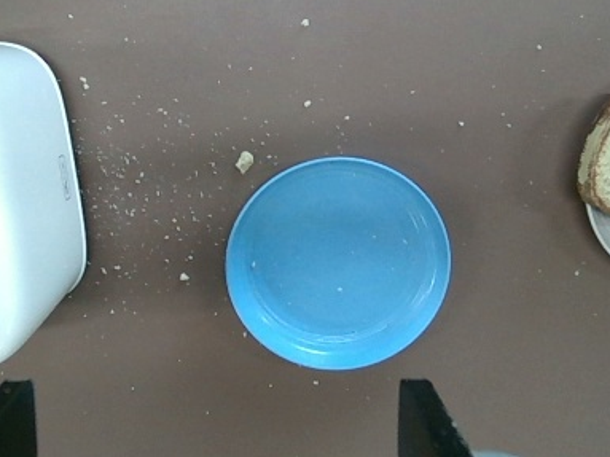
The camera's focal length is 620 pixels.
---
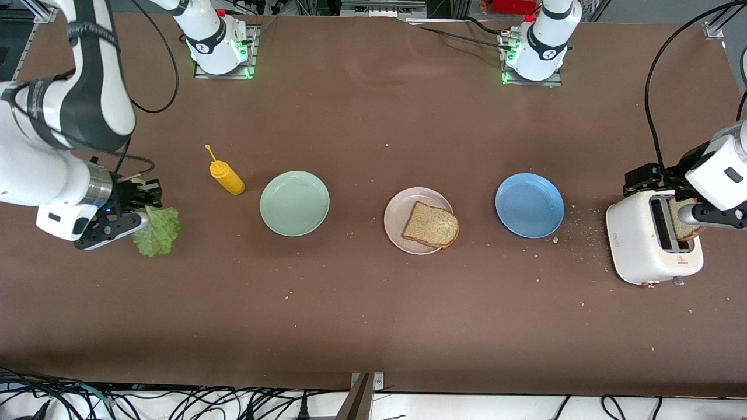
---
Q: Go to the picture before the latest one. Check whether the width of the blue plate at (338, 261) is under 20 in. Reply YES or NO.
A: YES
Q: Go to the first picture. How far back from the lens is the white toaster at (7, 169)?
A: 15.9 in
